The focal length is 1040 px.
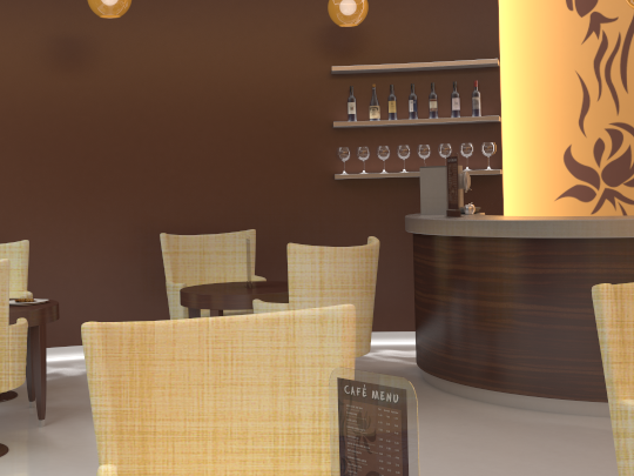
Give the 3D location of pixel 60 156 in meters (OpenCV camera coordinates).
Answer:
(-2.04, -0.64, 8.19)

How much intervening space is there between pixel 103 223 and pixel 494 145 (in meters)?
3.19

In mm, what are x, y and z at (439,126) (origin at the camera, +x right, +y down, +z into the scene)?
(1000, -913, 8549)

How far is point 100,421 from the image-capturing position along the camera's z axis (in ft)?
8.29

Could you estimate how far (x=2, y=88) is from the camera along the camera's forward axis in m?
8.01

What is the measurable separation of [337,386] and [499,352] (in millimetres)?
4464

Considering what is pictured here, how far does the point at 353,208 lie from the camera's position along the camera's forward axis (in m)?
8.64

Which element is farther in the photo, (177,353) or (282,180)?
(282,180)

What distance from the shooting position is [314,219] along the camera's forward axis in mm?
8640

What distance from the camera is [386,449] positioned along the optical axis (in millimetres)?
1779

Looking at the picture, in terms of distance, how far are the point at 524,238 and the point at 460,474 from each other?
1.71 m

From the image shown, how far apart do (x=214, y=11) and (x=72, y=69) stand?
1256 mm

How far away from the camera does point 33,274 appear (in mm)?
8153

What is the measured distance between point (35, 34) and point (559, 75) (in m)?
4.41

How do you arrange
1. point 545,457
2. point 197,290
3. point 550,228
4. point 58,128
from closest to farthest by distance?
point 545,457, point 550,228, point 197,290, point 58,128

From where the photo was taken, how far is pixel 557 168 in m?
9.08

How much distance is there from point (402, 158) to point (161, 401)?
592cm

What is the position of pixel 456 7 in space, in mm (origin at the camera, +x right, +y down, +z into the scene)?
(1128, -1871, 8481)

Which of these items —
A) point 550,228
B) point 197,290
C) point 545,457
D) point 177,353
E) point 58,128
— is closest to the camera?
point 177,353

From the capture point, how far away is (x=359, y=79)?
8.58m

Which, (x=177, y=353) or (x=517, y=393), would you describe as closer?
(x=177, y=353)

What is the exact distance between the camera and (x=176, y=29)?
27.6 ft
